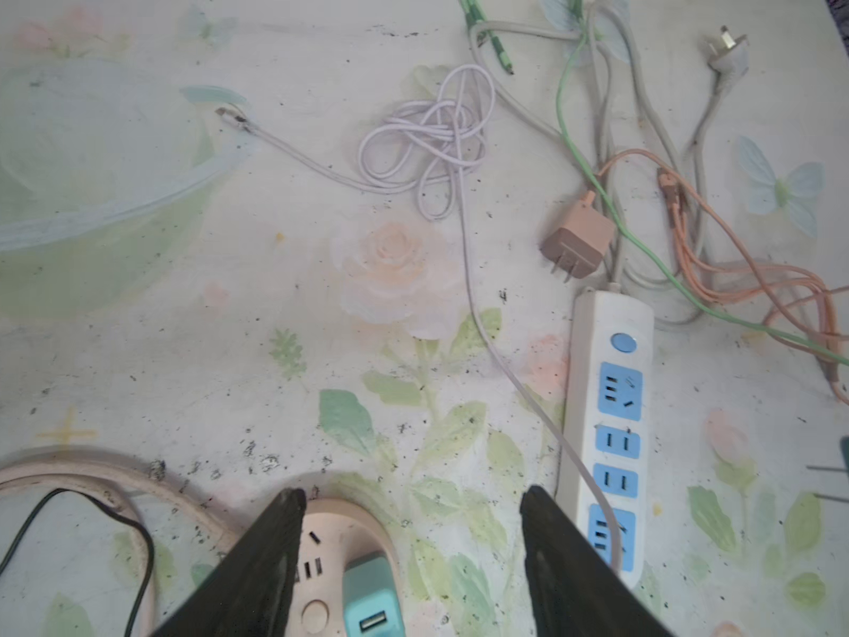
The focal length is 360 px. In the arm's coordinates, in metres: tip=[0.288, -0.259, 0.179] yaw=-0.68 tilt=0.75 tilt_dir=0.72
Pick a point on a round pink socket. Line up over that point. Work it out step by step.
Round pink socket: at (336, 530)
Spot straight below the gripper: (374, 451)
Gap right in the image ≈ -0.023 m
Gap up in the image ≈ -0.038 m
Image right, in the arm's axes = (cos(yaw), sin(yaw)) = (cos(-0.68), sin(-0.68)) = (0.778, -0.629)
Image up, in the arm's axes = (-sin(yaw), cos(yaw)) = (0.629, 0.778)
Move = gap right × image right + gap up × image up = -0.023 × (0.778, -0.629) + (-0.038) × (0.629, 0.778) = (-0.042, -0.015) m
New position = tip + move = (0.288, -0.259) + (-0.042, -0.015) = (0.246, -0.274) m
Distance to move = √((-0.042)² + (-0.015)²) = 0.045 m
Lined up before the move (within 0.02 m)? 0.045 ≥ 0.02, so no
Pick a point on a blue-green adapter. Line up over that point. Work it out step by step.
Blue-green adapter: at (372, 596)
Spot straight below the gripper: (374, 451)
Gap right in the image ≈ -0.004 m
Gap up in the image ≈ -0.054 m
Image right, in the arm's axes = (cos(yaw), sin(yaw)) = (cos(-0.68), sin(-0.68)) = (0.778, -0.629)
Image up, in the arm's axes = (-sin(yaw), cos(yaw)) = (0.629, 0.778)
Move = gap right × image right + gap up × image up = -0.004 × (0.778, -0.629) + (-0.054) × (0.629, 0.778) = (-0.037, -0.039) m
New position = tip + move = (0.288, -0.259) + (-0.037, -0.039) = (0.251, -0.298) m
Distance to move = √((-0.037)² + (-0.039)²) = 0.054 m
Lined up before the move (within 0.02 m)? 0.054 ≥ 0.02, so no
